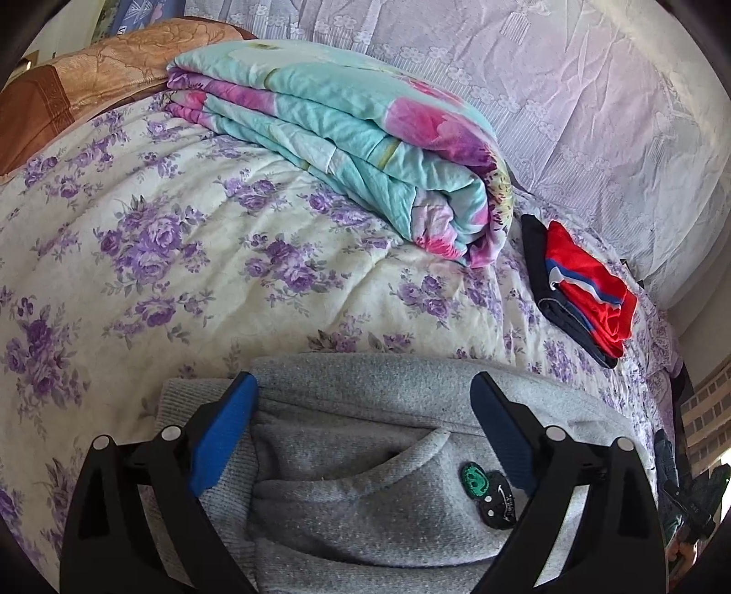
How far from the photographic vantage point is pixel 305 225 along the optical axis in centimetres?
19.7

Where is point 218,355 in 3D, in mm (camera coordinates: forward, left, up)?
(120, 69, -27)

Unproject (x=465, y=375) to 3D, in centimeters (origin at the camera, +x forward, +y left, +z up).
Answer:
(14.8, -5.8, -4.3)

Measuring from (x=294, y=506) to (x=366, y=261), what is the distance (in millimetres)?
161

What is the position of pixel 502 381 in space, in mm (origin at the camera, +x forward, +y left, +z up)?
(168, -95, -56)

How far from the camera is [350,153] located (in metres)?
0.23

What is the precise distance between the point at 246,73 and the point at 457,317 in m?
0.30

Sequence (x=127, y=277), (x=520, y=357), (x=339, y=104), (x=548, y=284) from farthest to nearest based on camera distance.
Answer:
(x=548, y=284) > (x=520, y=357) > (x=339, y=104) > (x=127, y=277)

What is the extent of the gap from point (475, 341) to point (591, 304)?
11.49 inches

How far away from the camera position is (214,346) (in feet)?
0.40

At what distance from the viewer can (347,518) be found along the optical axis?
0.08 meters

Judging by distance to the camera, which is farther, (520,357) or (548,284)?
(548,284)

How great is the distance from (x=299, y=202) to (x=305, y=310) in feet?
0.33

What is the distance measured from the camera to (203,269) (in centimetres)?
14.0

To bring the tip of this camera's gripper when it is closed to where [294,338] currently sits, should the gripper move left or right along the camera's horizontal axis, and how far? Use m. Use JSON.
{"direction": "left", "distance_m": 0.036}

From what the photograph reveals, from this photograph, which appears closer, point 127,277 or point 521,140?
point 127,277

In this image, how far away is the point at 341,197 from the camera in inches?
9.55

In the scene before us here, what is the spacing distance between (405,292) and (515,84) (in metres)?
0.56

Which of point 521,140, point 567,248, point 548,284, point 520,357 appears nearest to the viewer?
point 520,357

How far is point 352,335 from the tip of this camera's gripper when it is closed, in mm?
33

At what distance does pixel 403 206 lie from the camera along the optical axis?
228 mm

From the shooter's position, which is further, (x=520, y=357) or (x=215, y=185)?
(x=520, y=357)

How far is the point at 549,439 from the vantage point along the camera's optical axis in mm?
62

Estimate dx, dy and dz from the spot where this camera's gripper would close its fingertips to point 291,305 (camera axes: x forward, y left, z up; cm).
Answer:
(2.3, 4.0, 3.1)

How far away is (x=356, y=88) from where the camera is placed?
7.73 inches

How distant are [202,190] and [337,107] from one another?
0.448ft

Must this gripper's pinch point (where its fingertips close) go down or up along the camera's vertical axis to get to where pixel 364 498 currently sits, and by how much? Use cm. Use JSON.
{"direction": "down", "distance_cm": 4.2}
